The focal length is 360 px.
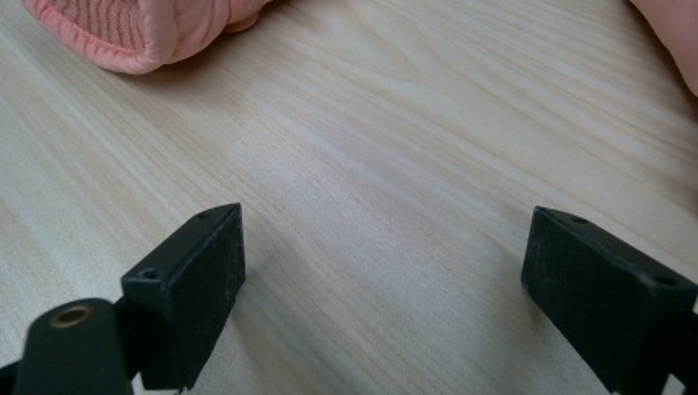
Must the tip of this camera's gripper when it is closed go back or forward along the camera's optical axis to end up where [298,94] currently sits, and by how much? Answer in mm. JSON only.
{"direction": "forward", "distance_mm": 23}

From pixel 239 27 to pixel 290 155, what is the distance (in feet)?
0.22

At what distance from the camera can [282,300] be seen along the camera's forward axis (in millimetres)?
98

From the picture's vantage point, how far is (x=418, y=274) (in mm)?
102

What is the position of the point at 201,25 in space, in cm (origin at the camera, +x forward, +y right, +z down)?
(12.0, -4.9, -5.8)

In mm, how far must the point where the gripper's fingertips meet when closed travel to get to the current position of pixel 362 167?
19

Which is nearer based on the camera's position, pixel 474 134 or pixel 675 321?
pixel 675 321

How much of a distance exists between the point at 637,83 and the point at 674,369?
0.410ft

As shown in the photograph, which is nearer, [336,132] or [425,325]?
[425,325]

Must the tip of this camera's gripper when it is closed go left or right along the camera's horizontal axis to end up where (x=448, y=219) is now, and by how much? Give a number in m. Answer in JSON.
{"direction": "right", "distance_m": 0.022}

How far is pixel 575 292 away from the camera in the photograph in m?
0.07

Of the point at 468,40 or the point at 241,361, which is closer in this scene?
the point at 241,361

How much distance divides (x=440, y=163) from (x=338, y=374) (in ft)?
0.24

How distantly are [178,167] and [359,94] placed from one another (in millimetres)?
69

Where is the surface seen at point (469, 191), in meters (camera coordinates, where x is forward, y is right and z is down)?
(0.116, 0.039, -0.002)

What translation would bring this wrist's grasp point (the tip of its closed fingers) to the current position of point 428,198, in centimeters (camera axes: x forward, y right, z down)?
(0.2, 1.7, -0.6)

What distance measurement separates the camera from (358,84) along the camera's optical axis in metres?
0.14

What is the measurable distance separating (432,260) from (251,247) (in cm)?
5.3

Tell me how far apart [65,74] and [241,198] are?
0.314 ft

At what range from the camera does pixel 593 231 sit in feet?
0.24

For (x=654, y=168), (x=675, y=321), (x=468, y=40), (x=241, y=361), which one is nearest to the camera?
(x=675, y=321)

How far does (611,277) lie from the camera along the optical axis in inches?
2.51

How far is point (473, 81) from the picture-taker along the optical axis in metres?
0.14

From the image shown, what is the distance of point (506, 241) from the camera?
0.11 m

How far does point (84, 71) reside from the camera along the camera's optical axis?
0.463 ft

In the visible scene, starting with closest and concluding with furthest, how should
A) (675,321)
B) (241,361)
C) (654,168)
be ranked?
(675,321) < (241,361) < (654,168)

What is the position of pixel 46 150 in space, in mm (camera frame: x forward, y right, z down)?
(122, -104, -16)
